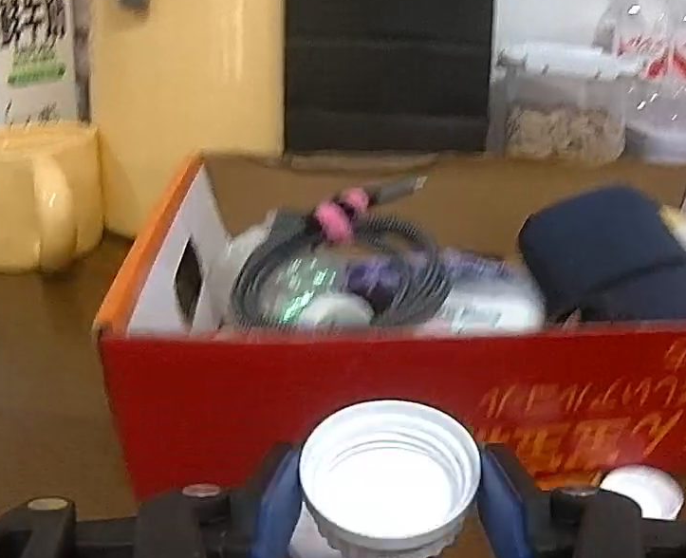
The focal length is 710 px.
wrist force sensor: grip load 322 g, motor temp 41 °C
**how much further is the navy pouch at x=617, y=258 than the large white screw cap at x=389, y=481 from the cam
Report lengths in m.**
Around 0.151 m.

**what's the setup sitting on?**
a brown tabletop

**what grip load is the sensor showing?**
322 g

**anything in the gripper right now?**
Yes, it's holding a round white screw cap between its blue fingertips.

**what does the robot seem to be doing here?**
It seems to be picking up or moving a white screw cap near an open box of odds and ends.

